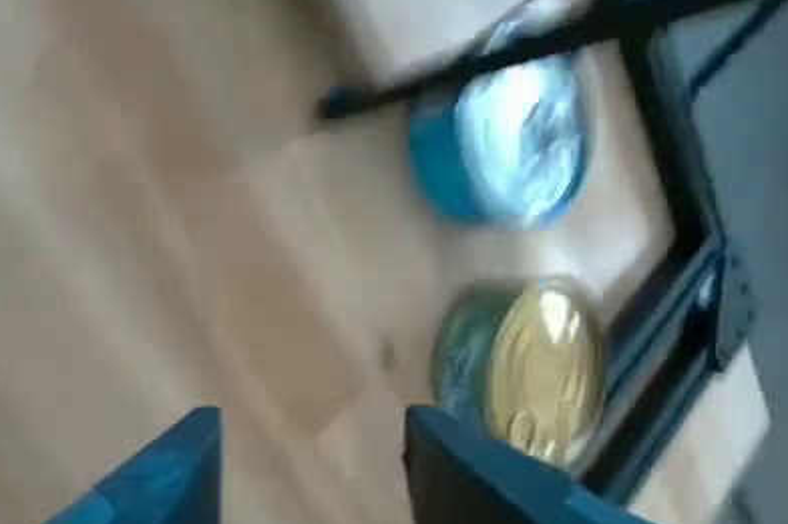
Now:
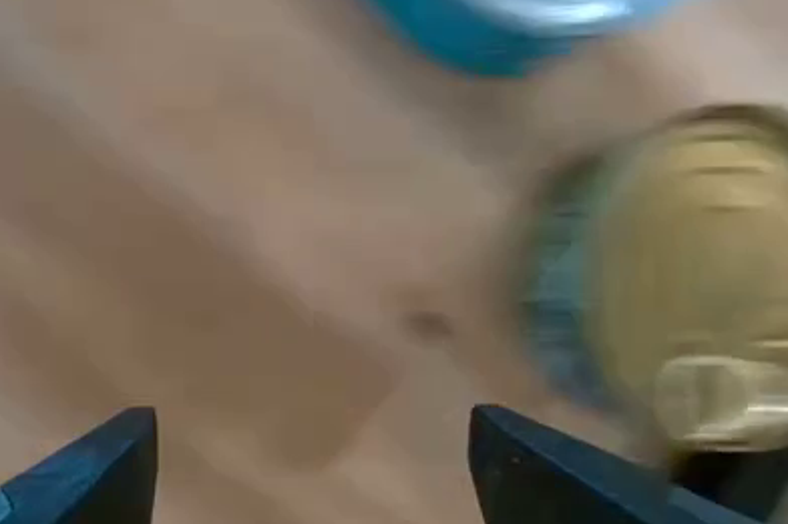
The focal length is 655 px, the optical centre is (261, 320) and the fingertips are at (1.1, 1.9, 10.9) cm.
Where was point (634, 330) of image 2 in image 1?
[503, 401]
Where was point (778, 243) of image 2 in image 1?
[567, 364]
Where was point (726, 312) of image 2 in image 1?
[542, 397]
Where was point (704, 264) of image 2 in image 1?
[538, 366]
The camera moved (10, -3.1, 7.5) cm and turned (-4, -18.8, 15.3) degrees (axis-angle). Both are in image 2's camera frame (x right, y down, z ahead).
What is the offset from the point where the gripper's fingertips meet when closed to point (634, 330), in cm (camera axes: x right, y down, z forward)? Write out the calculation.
Match in image 1: (503, 401)
Lens distortion: small
With the camera's turn undone = (503, 401) rotated by (4, 18.8, -15.3) degrees = (799, 254)
Parallax in x = 799 - 634 = 165 px
Pixels from centre = 799 - 261 = 538 px
Depth = (focal length * move right - pixels from centre * move ahead) / parallax = (655 * 10 - 538 * 7.5) / 165 = (6550 - 4035) / 165 = 2515 / 165 = 15.2 cm
Right of the camera = (x - centre x) * depth / focal length = (634 - 261) * 15.2 / 655 = 8.7 cm
Down from the camera = (y - centre y) * depth / focal length = (330 - 320) * 15.2 / 655 = 0.2 cm
Offset = (right, down, depth) - fingertips = (8.7, 0.2, 15.2) - (1.1, 1.9, 10.9) = (7.6, -1.7, 4.3) cm
Between the fingers? no
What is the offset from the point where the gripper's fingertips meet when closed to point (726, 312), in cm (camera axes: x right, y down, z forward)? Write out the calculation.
Match in image 1: (542, 397)
Lens distortion: small
With the camera's turn undone = (542, 397) rotated by (4, 18.8, -15.3) degrees = (855, 236)
Parallax in x = 855 - 726 = 129 px
Pixels from centre = 855 - 261 = 594 px
Depth = (focal length * move right - pixels from centre * move ahead) / parallax = (655 * 10 - 594 * 7.5) / 129 = (6550 - 4455) / 129 = 2095 / 129 = 16.2 cm
Right of the camera = (x - centre x) * depth / focal length = (726 - 261) * 16.2 / 655 = 11.5 cm
Down from the camera = (y - centre y) * depth / focal length = (312 - 320) * 16.2 / 655 = -0.2 cm
Offset = (right, down, depth) - fingertips = (11.5, -0.2, 16.2) - (1.1, 1.9, 10.9) = (10.4, -2.1, 5.3) cm
Between the fingers? no
